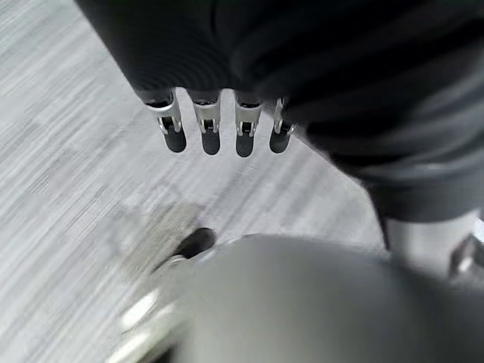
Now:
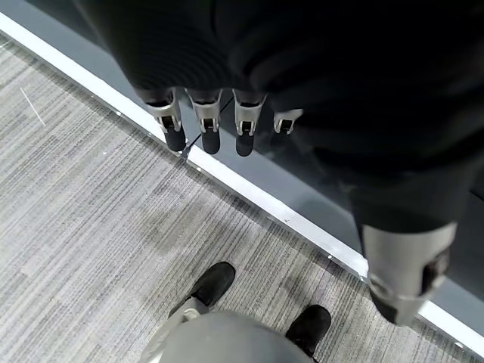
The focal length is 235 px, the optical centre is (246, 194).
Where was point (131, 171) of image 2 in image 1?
hidden
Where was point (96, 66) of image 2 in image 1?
out of view
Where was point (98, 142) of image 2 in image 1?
hidden
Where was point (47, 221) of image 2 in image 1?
[56, 81]
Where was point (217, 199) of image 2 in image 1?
hidden
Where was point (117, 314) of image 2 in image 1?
[123, 161]
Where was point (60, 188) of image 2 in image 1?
[67, 53]
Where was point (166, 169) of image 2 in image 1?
hidden
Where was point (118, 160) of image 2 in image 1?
hidden
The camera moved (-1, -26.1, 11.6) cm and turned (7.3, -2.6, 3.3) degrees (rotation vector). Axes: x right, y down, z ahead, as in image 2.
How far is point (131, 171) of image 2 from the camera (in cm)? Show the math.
In image 1: hidden, so can't triangulate
Estimated depth ≈ 64.4 cm
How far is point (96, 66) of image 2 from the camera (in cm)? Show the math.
In image 1: out of view, so can't triangulate
Estimated depth ≈ 55.2 cm
